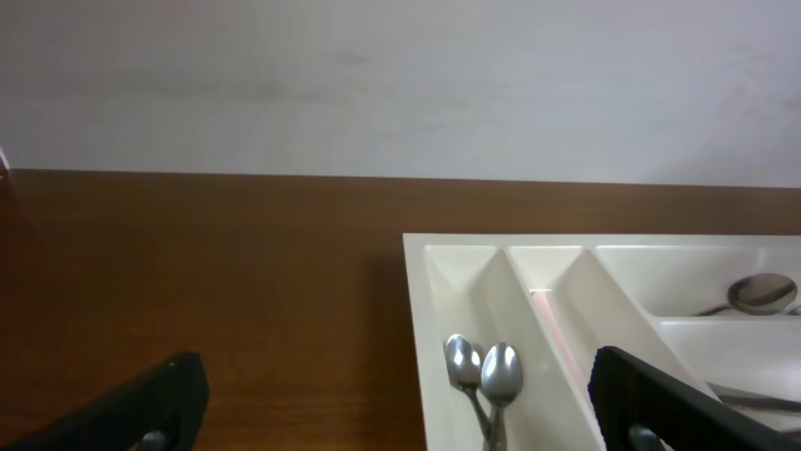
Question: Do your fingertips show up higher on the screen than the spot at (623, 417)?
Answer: yes

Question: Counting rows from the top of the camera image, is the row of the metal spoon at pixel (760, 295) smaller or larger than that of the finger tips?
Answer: smaller

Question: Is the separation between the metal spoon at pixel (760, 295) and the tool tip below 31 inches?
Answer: yes

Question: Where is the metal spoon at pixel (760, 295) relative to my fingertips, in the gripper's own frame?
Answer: right 13.2 inches, down 5.9 inches and forward 9.4 inches

